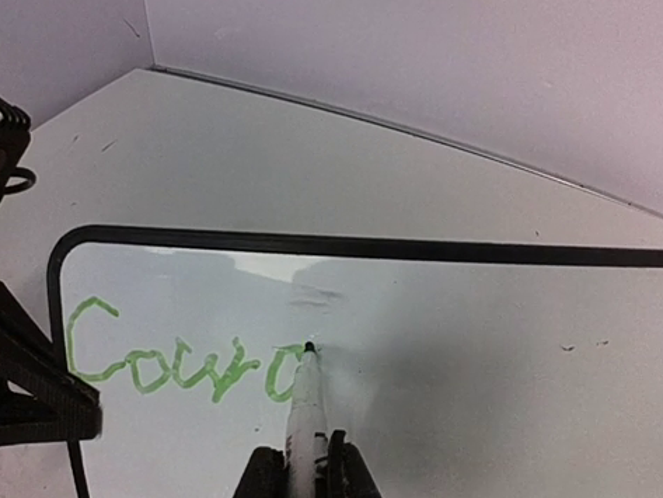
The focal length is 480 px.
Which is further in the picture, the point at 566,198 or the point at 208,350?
the point at 566,198

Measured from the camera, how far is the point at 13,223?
1.422 ft

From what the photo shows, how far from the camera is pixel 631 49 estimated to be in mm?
398

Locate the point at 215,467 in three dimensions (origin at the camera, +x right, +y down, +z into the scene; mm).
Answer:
(-39, 76, 152)

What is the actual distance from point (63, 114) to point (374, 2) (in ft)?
1.502

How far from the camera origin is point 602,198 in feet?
1.555

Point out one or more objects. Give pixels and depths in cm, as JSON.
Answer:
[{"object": "marker", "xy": [310, 406], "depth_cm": 11.3}, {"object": "whiteboard", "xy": [495, 350], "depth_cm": 14.0}]

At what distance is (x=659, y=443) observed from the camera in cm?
14.4

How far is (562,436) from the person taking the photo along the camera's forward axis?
145 millimetres

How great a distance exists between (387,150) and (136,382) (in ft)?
1.397

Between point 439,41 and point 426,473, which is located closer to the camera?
point 426,473

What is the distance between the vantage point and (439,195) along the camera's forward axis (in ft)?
1.545

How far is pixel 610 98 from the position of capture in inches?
17.40

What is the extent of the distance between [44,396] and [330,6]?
540 mm

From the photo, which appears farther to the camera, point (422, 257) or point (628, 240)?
point (628, 240)

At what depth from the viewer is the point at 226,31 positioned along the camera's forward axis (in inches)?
25.32

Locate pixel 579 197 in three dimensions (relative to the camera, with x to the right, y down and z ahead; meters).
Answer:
(0.268, -0.053, 0.473)

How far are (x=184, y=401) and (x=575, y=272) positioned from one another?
13.1cm
